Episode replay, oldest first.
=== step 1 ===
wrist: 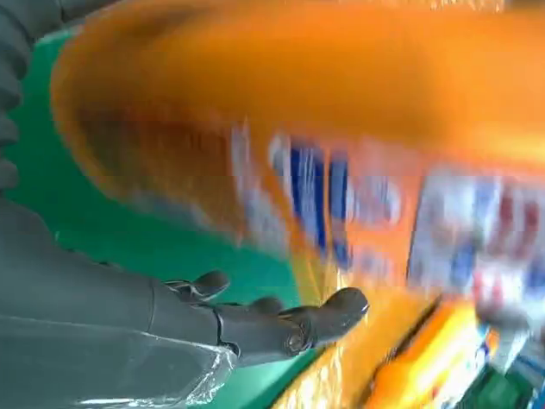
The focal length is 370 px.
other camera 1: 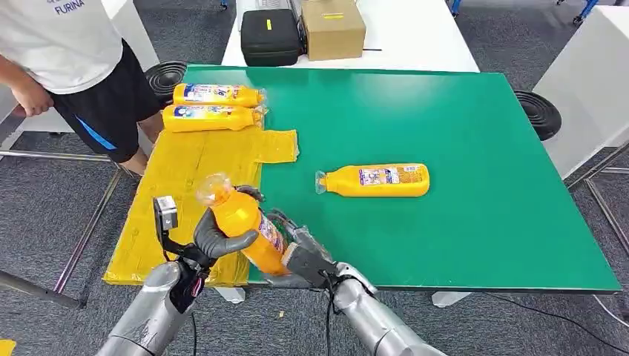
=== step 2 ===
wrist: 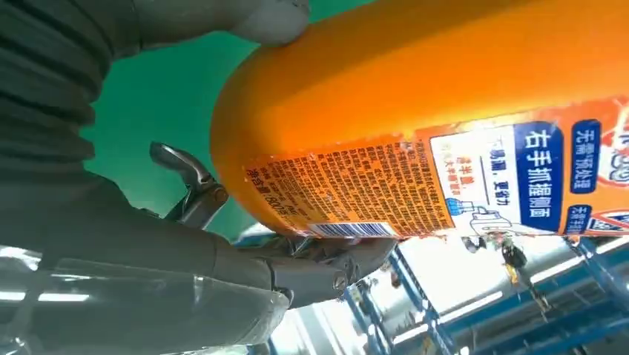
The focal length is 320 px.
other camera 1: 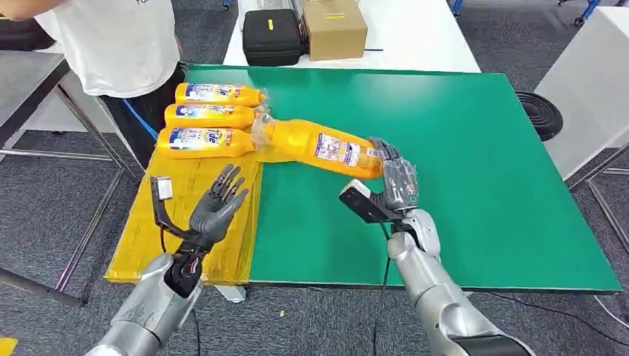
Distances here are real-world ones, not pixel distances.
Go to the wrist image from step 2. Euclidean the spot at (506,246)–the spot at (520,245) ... 5.1 inches
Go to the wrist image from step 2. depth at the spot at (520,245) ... 127.8 inches
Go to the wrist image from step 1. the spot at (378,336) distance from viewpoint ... 17.5 inches
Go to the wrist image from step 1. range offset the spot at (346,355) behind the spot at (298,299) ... 3.1 inches
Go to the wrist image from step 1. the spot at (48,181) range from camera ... 6.8 inches
